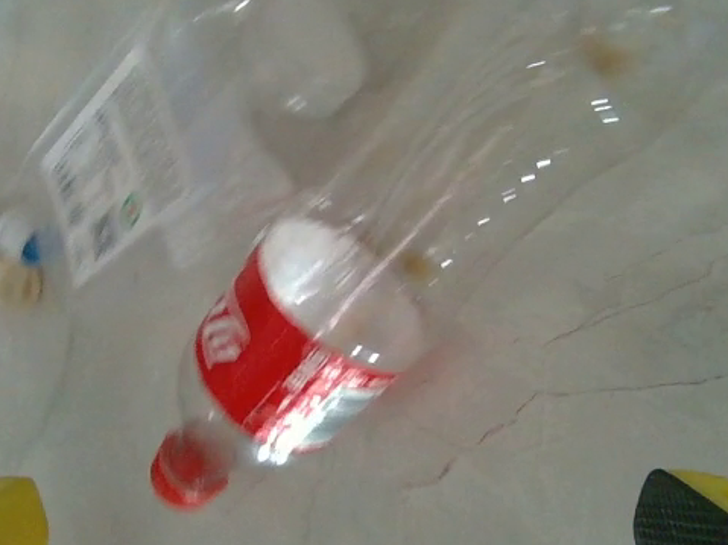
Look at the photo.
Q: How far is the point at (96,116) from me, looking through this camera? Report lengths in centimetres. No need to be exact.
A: 23
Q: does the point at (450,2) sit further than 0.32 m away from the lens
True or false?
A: false
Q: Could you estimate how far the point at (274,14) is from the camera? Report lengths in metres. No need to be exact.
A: 0.18
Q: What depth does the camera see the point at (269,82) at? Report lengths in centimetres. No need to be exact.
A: 18
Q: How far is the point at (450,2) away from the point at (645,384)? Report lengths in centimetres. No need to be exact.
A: 13
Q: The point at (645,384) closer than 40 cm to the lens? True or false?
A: true
